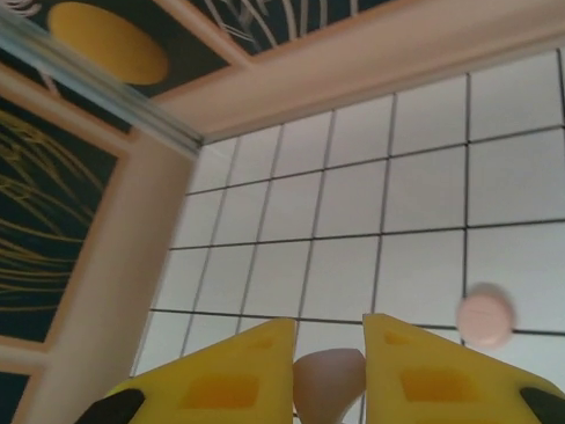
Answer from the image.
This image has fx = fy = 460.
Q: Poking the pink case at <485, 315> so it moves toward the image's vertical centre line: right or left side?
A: Right
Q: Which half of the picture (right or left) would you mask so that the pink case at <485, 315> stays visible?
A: Left
